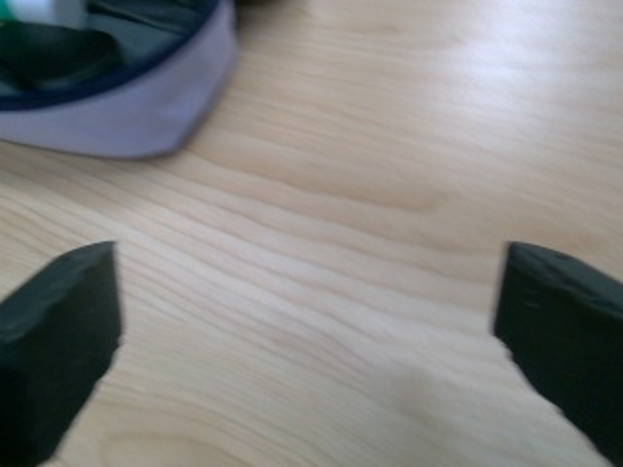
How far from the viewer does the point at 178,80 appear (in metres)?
0.161

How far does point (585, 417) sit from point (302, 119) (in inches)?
5.97

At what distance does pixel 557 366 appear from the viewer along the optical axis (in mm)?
78

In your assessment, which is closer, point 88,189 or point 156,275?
point 156,275

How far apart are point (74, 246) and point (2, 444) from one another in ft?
0.381

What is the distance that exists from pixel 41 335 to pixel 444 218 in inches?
5.46

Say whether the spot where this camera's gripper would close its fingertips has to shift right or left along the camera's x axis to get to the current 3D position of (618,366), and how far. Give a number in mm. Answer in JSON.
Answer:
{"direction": "right", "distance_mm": 47}

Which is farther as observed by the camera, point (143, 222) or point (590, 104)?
point (590, 104)

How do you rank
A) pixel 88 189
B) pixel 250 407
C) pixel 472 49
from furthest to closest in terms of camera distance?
pixel 472 49 → pixel 88 189 → pixel 250 407

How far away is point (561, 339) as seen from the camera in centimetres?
7.7

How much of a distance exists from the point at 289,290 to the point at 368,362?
0.036 meters

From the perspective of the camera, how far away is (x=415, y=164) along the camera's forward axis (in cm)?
17.7

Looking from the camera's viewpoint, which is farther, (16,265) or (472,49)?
(472,49)

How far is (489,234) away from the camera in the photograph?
0.524 feet

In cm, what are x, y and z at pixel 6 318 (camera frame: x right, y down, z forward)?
(-4.5, 1.3, 5.8)

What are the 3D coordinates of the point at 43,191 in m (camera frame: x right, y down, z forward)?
(-0.116, -0.018, 0.173)

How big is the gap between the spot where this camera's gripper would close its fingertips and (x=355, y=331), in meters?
0.042

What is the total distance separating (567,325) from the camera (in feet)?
0.248

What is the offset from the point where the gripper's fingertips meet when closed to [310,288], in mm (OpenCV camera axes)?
(1, 13, 37)

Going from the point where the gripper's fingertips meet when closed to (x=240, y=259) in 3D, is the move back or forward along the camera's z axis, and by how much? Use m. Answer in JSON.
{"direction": "forward", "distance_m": 0.043}

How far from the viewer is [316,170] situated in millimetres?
176

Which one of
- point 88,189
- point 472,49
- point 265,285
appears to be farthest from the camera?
point 472,49

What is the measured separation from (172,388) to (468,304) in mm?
101

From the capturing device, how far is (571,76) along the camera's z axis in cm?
20.1

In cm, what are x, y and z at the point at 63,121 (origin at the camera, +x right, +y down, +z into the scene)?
(-9.5, -4.3, 15.3)

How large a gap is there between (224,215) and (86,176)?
6.7 cm

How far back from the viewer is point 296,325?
143 mm
